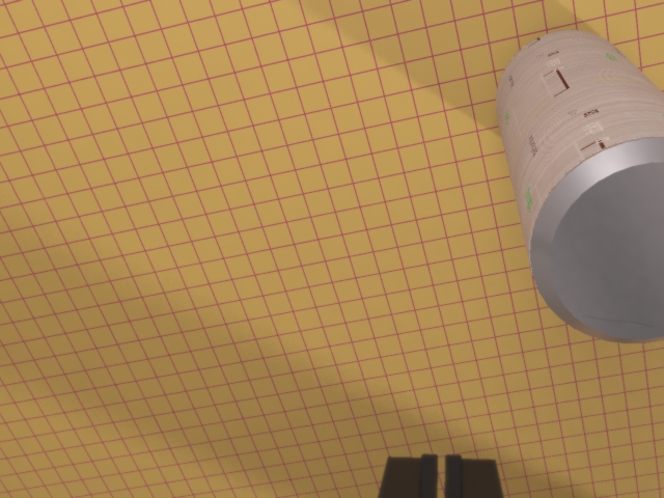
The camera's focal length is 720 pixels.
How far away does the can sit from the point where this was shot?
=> roughly 15.6cm
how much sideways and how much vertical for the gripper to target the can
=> right 3.8cm / up 0.9cm
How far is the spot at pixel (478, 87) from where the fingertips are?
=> roughly 21.1cm
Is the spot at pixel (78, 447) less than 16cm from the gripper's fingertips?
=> no
